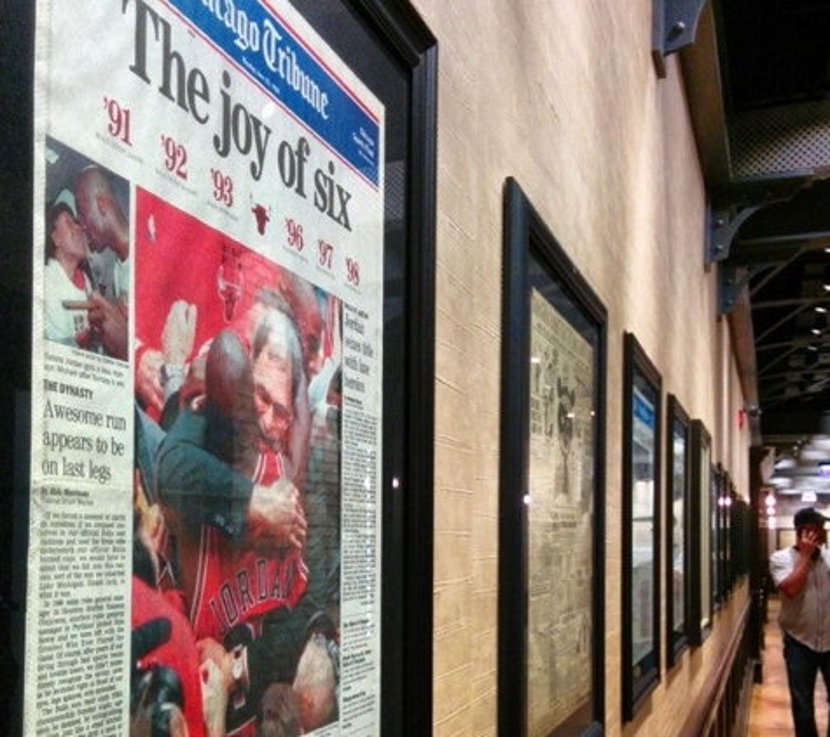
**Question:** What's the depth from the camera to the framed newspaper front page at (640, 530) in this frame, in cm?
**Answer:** 365.7 centimetres.

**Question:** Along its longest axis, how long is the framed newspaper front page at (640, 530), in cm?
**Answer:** 78.3 centimetres.

